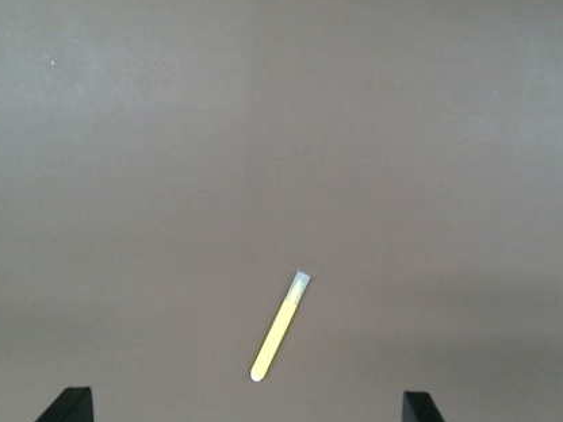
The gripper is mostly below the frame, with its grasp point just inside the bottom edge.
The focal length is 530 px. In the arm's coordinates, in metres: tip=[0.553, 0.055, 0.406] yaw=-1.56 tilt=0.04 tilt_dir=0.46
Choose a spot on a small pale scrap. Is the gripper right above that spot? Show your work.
Small pale scrap: pixel (291, 300)
Going straight down, the gripper lands at: (280, 235)
Gap right in the picture ~ 0.012 m
Gap up in the picture ~ -0.073 m
Picture right, in the arm's axes = (cos(yaw), sin(yaw)) = (cos(-1.56), sin(-1.56)) = (0.011, -1.000)
Picture up, in the arm's axes = (-sin(yaw), cos(yaw)) = (1.000, 0.011)
Move = gap right * picture right + gap up * picture up = 0.012 * (0.011, -1.000) + (-0.073) * (1.000, 0.011) = (-0.073, -0.013) m
Target = tip + move = (0.553, 0.055) + (-0.073, -0.013) = (0.480, 0.042) m
Distance to move = sqrt((-0.073)**2 + (-0.013)**2) = 0.074 m
Lined up (within 0.02 m)? 0.074 >= 0.02, so no
